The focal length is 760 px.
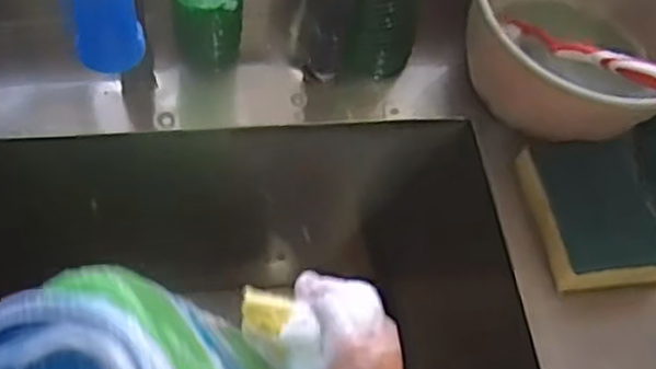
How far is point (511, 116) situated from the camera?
0.604m

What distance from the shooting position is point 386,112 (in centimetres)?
62.8

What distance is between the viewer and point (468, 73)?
621 mm

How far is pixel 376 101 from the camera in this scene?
638 mm

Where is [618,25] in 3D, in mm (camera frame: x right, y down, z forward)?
(222, -127, 643)

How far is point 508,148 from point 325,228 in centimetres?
33.8

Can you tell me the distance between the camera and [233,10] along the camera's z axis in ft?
1.846

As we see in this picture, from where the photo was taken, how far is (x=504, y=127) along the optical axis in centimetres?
60.9

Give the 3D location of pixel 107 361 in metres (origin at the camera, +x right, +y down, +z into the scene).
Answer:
(-0.094, 0.076, 0.323)

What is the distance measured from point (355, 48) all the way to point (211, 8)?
0.119 meters

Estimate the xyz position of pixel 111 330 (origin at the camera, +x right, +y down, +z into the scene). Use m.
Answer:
(-0.094, 0.063, 0.326)

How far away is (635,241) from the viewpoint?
563 millimetres

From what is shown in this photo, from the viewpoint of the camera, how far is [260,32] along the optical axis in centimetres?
64.7

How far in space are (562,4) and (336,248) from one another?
37.9cm

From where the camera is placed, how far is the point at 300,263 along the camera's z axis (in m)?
0.919
